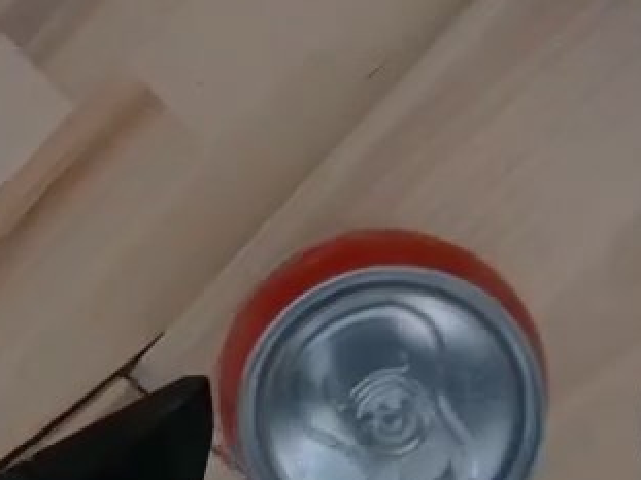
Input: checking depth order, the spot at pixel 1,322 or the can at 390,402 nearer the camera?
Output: the can at 390,402
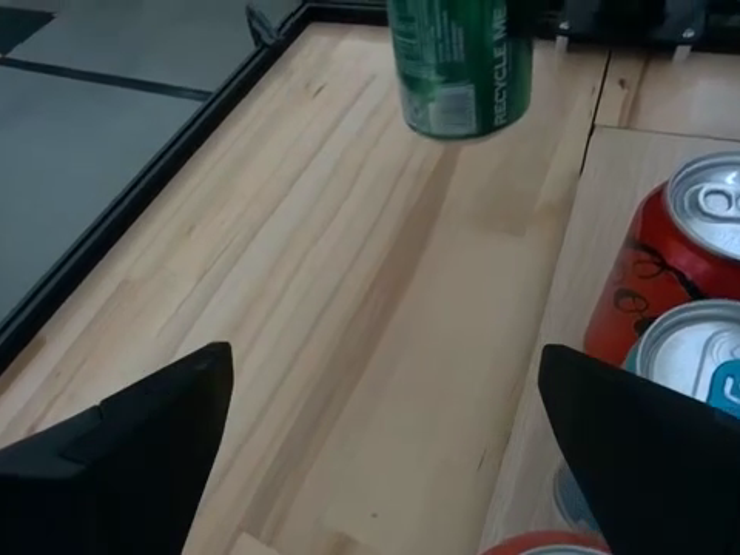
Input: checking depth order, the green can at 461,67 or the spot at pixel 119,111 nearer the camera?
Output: the green can at 461,67
